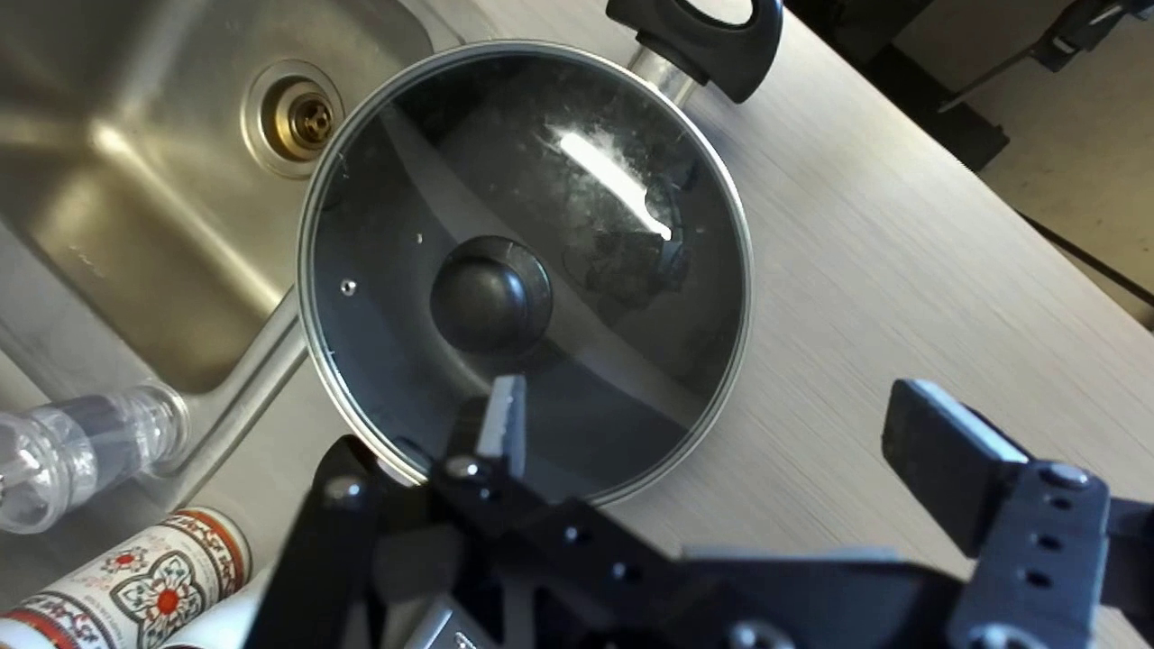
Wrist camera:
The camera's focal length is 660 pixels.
Would a ruler show the round black knob at (490,300) as wider than 8 cm? (yes/no)
no
I want to know how far the lid at (546,282) is from the round black knob at (490,300). Report lengths in cm. Use a full sentence.
Between the lid at (546,282) and the round black knob at (490,300), the distance is 3.1 cm.
